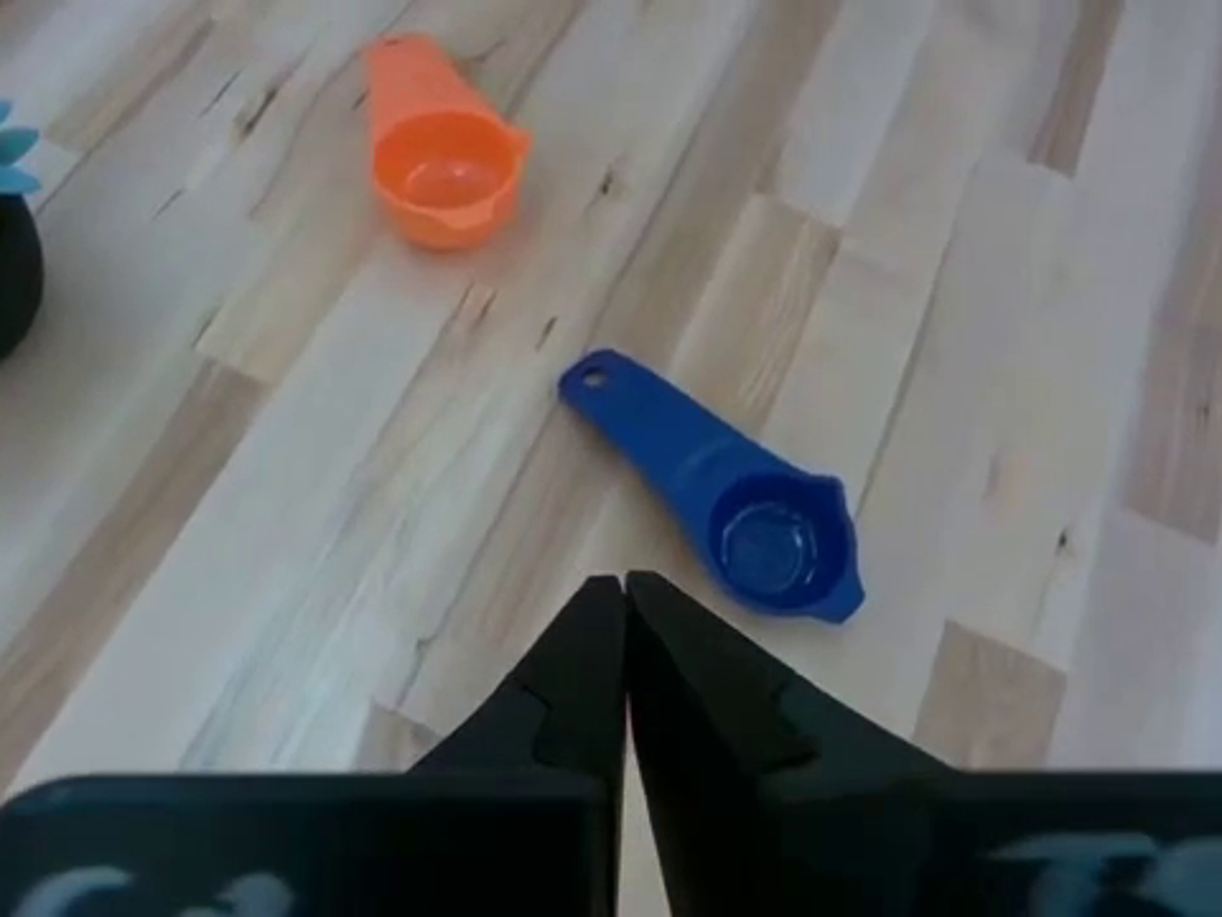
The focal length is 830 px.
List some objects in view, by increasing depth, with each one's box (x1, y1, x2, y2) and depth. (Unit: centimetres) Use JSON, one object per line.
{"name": "blue measuring scoop", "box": [560, 349, 866, 624], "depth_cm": 29.9}
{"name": "orange measuring scoop", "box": [364, 33, 530, 250], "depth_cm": 34.6}

